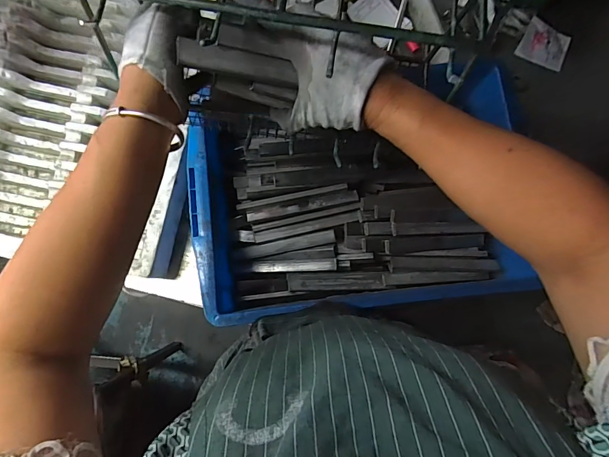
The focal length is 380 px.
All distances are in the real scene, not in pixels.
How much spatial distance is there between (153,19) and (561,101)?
1023mm

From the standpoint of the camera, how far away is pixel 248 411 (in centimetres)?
24.4

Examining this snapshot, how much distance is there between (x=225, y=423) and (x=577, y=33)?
3.791ft

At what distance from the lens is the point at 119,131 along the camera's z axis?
276 millimetres

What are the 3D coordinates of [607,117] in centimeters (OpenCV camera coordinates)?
(66.1, -24.3, 84.7)

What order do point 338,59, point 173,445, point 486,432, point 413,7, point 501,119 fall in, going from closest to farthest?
point 486,432 < point 173,445 < point 338,59 < point 501,119 < point 413,7

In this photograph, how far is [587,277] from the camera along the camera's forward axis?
0.256m

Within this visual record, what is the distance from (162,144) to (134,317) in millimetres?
1102

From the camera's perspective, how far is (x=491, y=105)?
1.948 ft

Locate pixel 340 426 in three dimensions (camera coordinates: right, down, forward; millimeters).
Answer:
(20, 116, 221)

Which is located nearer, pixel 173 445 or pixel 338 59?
pixel 173 445

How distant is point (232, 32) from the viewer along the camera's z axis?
303mm

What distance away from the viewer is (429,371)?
9.82 inches

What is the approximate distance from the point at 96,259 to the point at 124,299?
1.100m

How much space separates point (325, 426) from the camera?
219 millimetres

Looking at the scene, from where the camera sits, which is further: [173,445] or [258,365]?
[258,365]

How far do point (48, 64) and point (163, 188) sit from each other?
1.085ft

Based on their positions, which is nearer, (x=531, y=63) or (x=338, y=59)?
(x=338, y=59)

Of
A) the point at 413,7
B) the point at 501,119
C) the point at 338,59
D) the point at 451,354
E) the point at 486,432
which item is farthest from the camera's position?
the point at 413,7

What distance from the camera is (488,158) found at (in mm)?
289

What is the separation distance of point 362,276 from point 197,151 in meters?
0.322

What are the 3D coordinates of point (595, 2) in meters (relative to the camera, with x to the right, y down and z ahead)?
(0.670, -0.523, 0.893)

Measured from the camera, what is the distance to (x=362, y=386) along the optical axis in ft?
0.796
